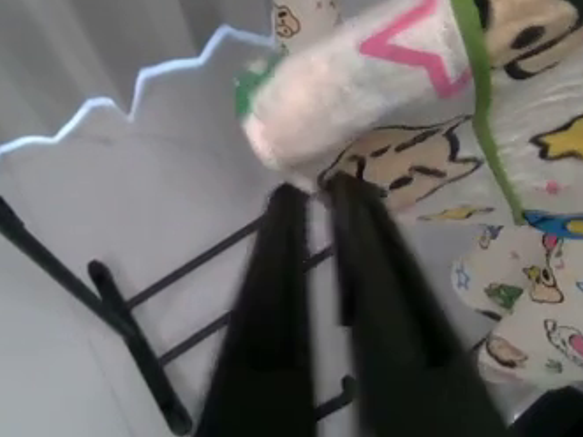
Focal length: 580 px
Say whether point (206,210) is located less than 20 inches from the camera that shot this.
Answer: Nope
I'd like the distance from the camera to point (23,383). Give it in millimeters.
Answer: 1123 millimeters
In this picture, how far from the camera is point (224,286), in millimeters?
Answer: 1181 millimeters
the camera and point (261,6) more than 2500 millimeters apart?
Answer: Nope
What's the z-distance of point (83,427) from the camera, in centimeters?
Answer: 107.0 centimeters
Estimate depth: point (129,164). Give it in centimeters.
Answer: 137.3 centimeters
